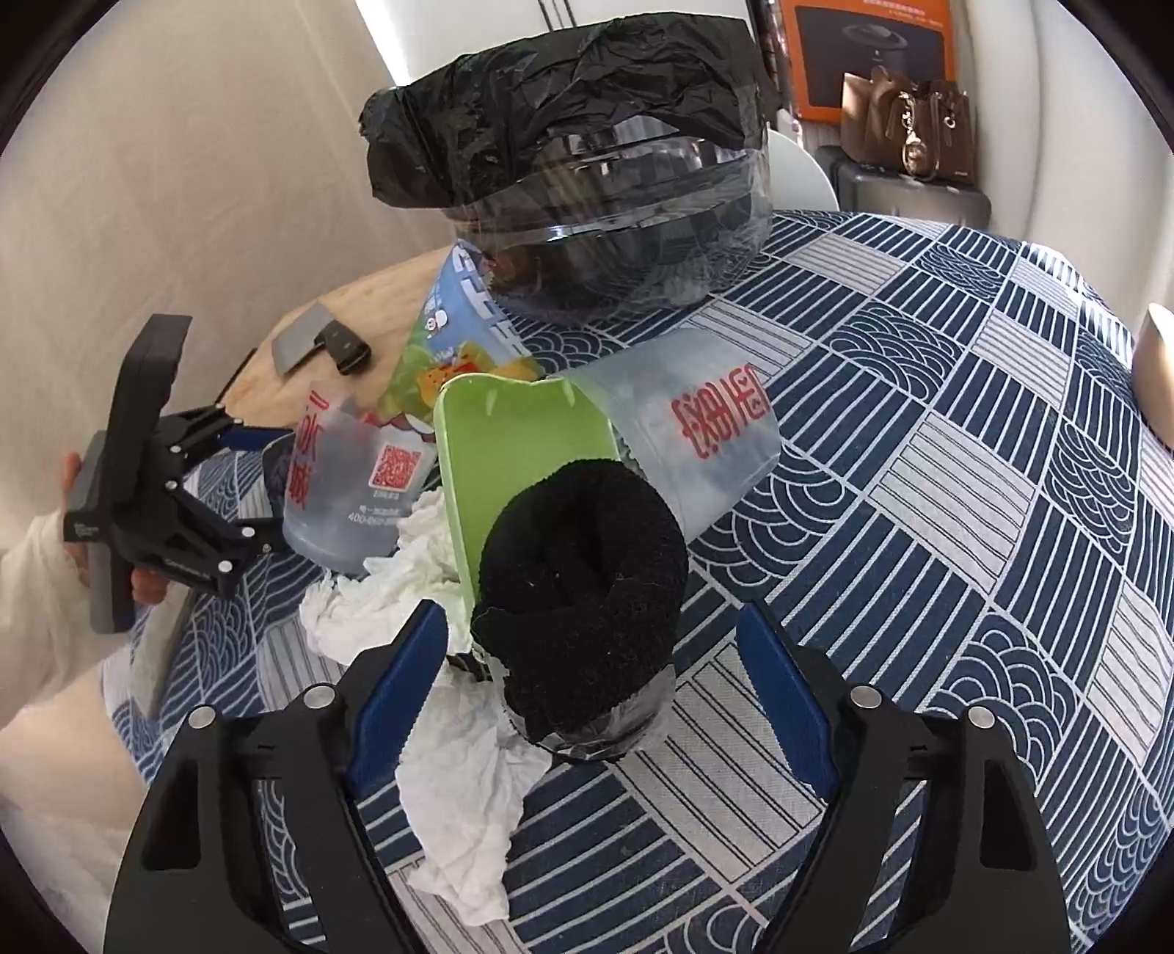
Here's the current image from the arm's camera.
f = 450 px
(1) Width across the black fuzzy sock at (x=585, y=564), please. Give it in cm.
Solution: 5.2 cm.
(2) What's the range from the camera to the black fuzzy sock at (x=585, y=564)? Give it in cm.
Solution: 10.8 cm.
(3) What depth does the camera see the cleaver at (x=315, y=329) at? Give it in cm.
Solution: 38.7 cm.
